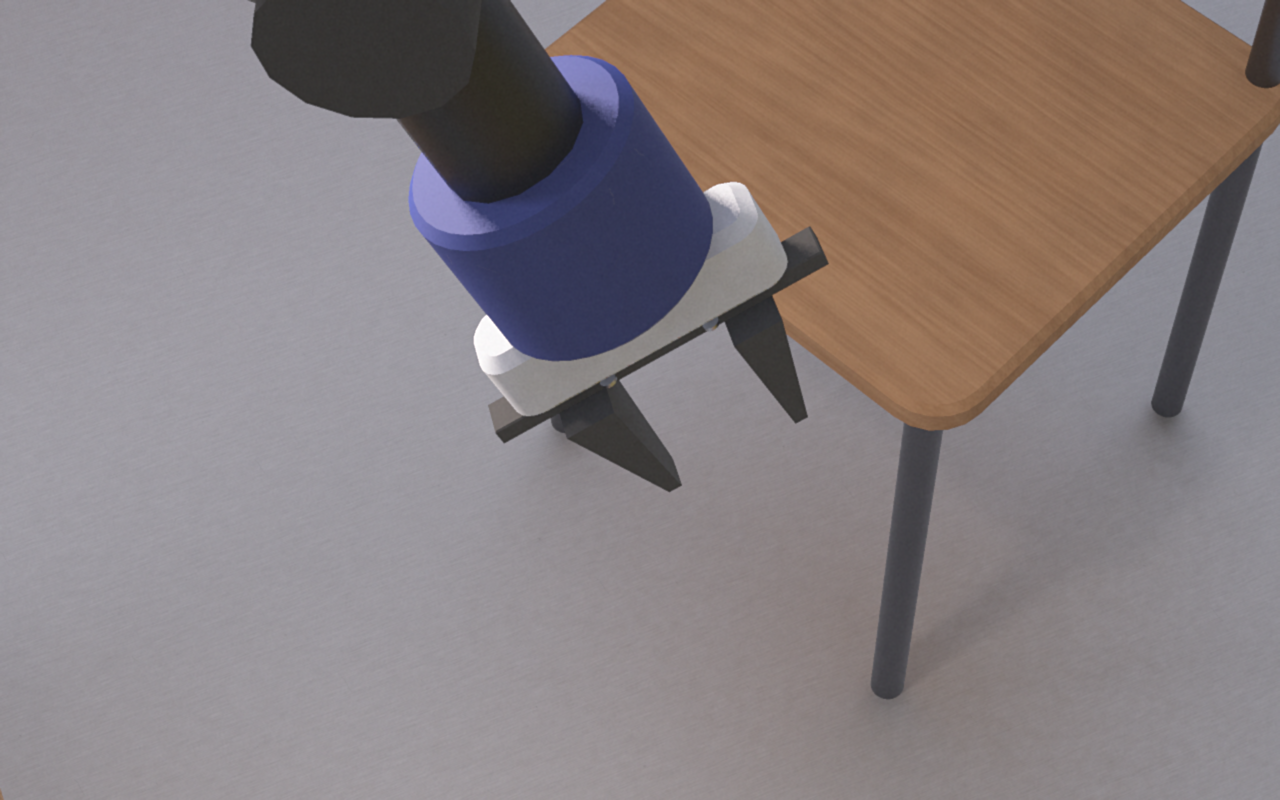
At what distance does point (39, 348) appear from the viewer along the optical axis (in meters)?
2.294

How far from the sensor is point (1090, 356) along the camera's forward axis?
2.263 m

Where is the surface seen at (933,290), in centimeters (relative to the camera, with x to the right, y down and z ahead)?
(20.5, -7.7, 174.9)

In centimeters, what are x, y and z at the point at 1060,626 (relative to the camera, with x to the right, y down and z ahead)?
(35.7, 19.2, 211.9)

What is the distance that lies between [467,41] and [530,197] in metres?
0.061

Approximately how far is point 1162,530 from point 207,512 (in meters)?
0.834

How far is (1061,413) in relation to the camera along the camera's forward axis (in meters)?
2.232

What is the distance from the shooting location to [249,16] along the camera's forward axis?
2501 mm

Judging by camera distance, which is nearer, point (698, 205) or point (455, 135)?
point (455, 135)

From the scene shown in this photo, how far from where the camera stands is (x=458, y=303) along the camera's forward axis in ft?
7.578

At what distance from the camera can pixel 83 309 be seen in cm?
231.6

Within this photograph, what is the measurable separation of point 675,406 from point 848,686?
1.028ft

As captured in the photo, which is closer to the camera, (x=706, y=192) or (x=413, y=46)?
(x=413, y=46)

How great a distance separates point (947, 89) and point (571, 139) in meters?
1.227

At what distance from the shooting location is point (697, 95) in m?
1.846

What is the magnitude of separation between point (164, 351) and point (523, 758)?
0.530 m

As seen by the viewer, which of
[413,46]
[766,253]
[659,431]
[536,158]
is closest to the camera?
[413,46]

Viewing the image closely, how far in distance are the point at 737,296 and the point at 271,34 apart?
0.540 feet

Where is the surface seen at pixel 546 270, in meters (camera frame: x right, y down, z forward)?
(-0.024, -0.034, 0.654)

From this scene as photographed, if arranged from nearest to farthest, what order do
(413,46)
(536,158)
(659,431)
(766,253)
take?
(413,46) → (536,158) → (766,253) → (659,431)

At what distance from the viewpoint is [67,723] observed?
209.2 centimetres

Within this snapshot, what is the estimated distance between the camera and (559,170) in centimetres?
65.0
